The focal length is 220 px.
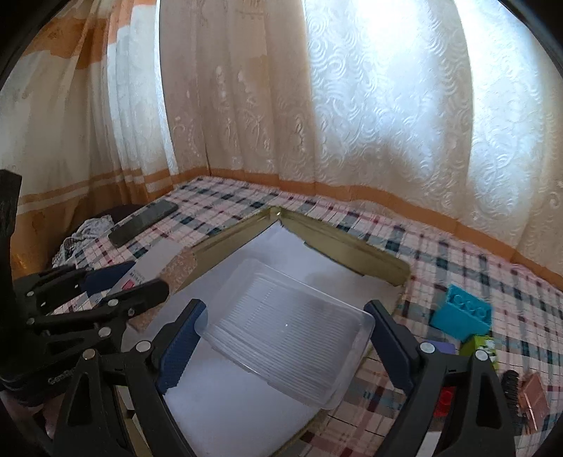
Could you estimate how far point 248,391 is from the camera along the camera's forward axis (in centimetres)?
14.2

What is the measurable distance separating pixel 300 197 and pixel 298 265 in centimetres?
20.2

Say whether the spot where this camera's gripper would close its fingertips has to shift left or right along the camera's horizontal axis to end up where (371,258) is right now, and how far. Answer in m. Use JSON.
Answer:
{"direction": "right", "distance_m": 0.094}

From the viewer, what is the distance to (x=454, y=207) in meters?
0.278

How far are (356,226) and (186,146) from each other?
48.6 cm

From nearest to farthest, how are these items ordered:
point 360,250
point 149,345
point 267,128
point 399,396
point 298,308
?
point 149,345
point 298,308
point 399,396
point 360,250
point 267,128

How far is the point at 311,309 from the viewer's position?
4.01 inches

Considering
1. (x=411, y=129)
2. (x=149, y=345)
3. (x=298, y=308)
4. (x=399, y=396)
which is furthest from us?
(x=411, y=129)

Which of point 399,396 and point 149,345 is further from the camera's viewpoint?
point 399,396

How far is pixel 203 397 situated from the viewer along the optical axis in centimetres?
13.4

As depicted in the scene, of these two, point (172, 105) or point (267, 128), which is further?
point (172, 105)

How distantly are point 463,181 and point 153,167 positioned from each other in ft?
2.700

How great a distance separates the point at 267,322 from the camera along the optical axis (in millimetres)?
99

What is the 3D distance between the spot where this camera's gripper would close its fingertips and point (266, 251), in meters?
0.148

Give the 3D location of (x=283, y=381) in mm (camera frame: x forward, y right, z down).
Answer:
(81, 0, 61)

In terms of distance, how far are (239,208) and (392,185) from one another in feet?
0.929

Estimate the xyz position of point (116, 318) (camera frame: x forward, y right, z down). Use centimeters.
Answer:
(8.7, -9.3, 4.2)

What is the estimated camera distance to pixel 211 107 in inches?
16.37

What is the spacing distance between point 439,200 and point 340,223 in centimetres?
18.0

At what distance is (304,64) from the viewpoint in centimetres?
25.9

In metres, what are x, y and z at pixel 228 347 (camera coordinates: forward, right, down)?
(0.092, -0.026, 0.050)

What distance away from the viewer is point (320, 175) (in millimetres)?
387

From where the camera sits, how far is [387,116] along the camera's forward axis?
284 millimetres

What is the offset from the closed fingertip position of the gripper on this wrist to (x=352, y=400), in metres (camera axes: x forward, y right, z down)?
(0.007, 0.055, 0.093)

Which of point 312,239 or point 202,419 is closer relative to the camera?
point 202,419

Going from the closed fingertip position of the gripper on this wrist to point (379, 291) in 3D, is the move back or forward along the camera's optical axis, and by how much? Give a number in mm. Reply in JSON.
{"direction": "forward", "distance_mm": 85}

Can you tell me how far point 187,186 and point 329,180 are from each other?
1.203ft
